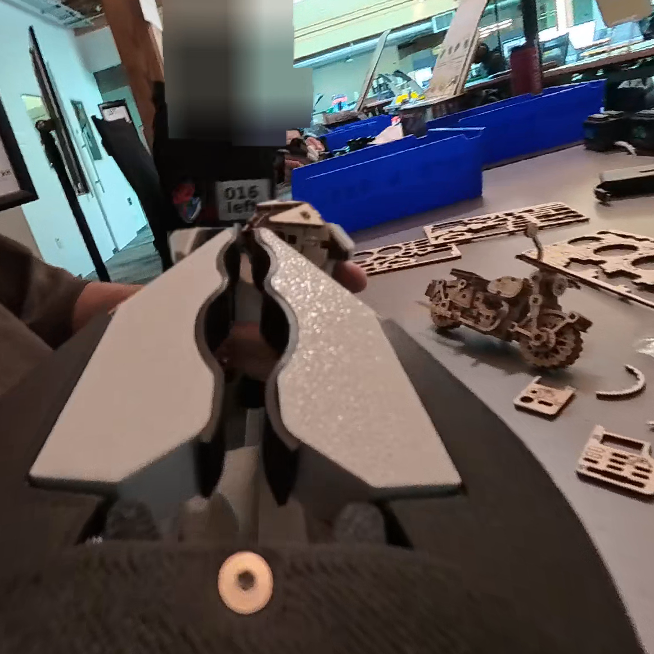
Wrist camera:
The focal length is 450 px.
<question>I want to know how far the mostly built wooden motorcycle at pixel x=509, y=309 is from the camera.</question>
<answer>33.6 cm.</answer>
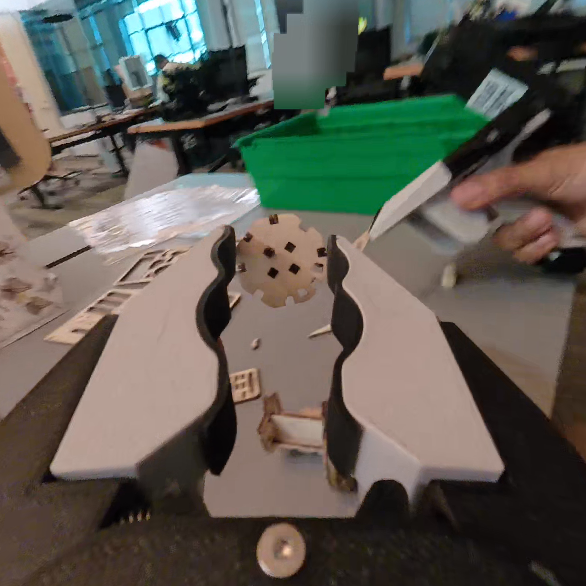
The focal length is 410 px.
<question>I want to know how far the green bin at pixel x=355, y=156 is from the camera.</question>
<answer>47.0 cm.</answer>
